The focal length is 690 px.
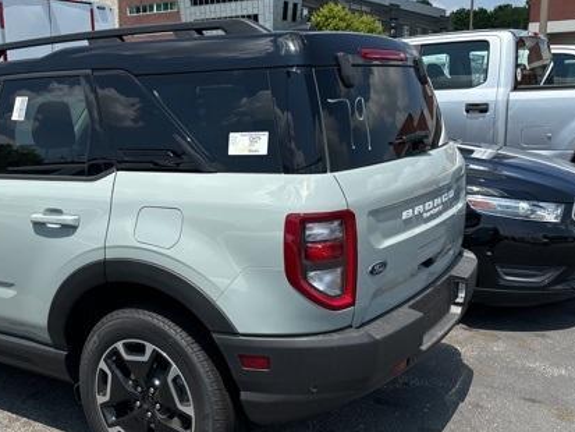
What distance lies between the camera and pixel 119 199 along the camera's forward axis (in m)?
2.78

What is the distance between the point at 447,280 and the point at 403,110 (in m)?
0.82

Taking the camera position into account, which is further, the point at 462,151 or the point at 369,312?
the point at 462,151

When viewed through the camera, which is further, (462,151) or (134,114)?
(462,151)

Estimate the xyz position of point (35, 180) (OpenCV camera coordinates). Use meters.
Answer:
(-1.15, -0.16, 3.08)

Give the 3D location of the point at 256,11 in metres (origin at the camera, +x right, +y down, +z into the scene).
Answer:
(-2.45, -16.06, 54.46)

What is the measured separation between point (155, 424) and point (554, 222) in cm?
307

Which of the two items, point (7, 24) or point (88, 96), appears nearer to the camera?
point (88, 96)

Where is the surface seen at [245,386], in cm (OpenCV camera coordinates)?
(-16, 65, 262)

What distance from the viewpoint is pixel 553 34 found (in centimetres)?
3706

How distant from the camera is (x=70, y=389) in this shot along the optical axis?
393 cm

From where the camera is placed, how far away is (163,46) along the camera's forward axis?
2874mm

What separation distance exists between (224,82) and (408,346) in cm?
128

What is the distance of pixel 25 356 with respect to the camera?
3186mm

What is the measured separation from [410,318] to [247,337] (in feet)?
2.32

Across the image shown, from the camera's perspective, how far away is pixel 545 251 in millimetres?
4680

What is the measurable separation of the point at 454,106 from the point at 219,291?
5568mm

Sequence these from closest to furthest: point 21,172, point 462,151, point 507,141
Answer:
point 21,172 → point 462,151 → point 507,141

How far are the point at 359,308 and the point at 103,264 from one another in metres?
1.05

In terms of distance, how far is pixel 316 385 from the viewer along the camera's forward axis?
2576mm

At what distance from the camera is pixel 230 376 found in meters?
2.75

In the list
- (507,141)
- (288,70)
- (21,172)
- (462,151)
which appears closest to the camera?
(288,70)

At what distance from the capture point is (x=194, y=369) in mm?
2661
